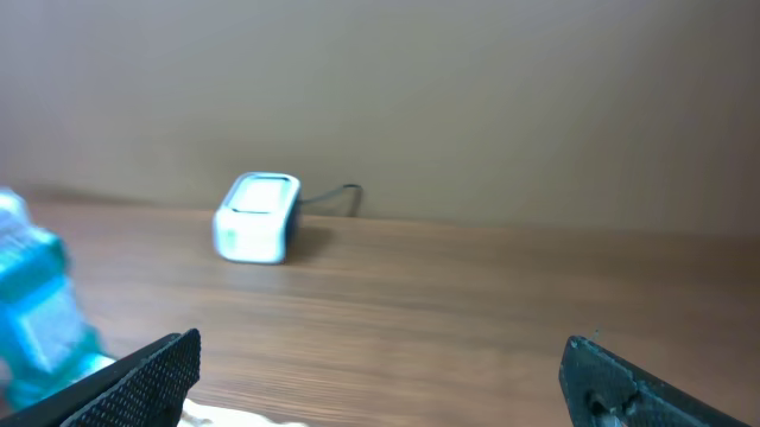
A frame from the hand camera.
Operator: Relative to where the hand is now, is the white barcode scanner left or right? Use a full sentence.
Robot: With respect to the fingers, the white barcode scanner is located on the left.
